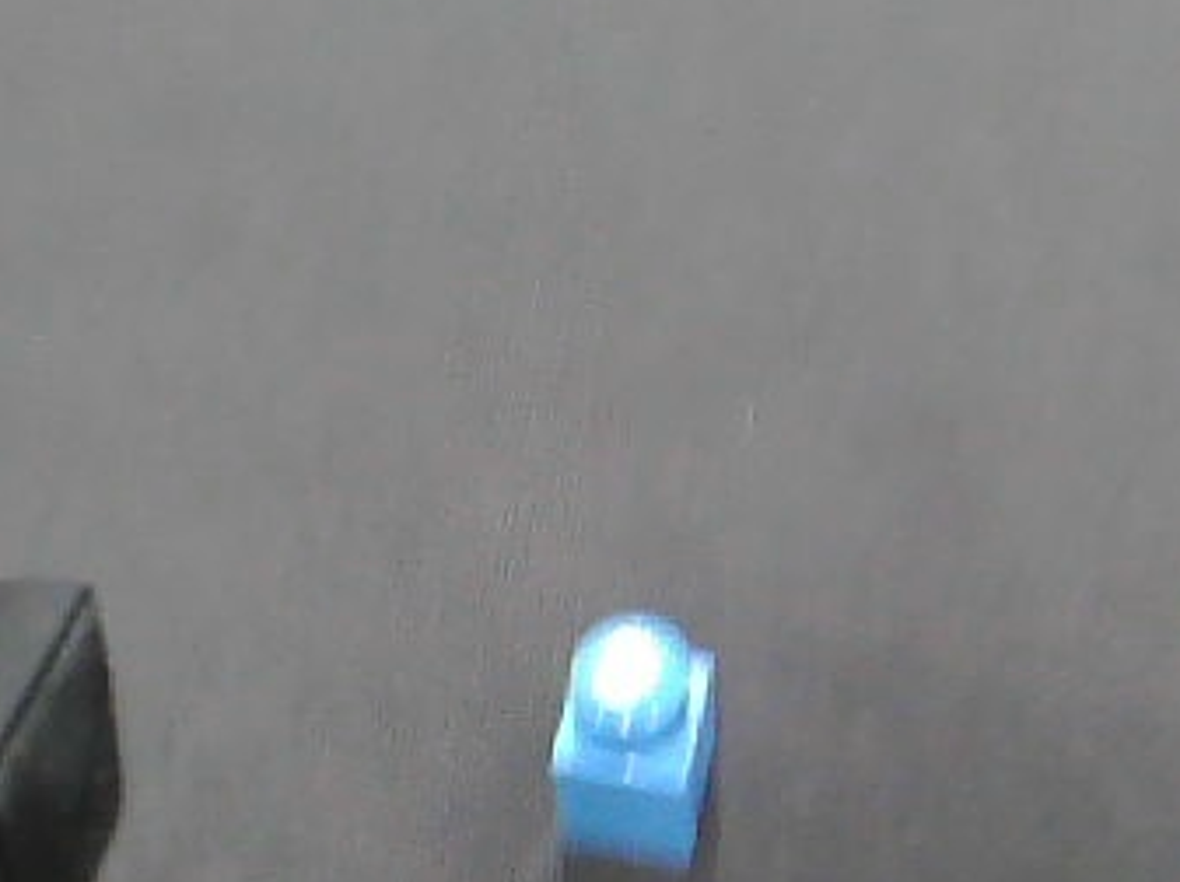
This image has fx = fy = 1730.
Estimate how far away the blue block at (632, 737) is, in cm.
40.4
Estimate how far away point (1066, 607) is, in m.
0.47
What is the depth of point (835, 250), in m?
0.58
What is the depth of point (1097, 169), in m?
0.61
